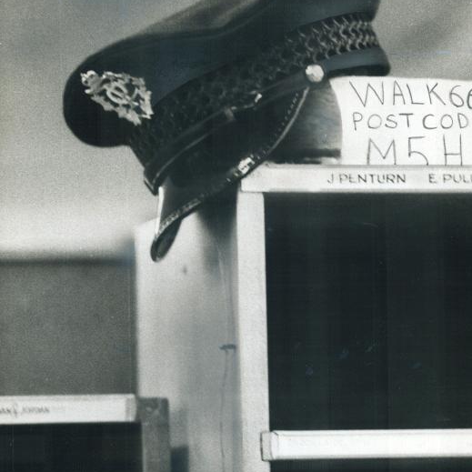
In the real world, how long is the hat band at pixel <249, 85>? At its longest, the hat band at pixel <249, 85> measures roughly 20 cm.
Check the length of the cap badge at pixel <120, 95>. Physically, the cap badge at pixel <120, 95> is about 6 cm in length.
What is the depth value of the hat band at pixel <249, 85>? Seen from the camera, the hat band at pixel <249, 85> lies at a depth of 139 cm.
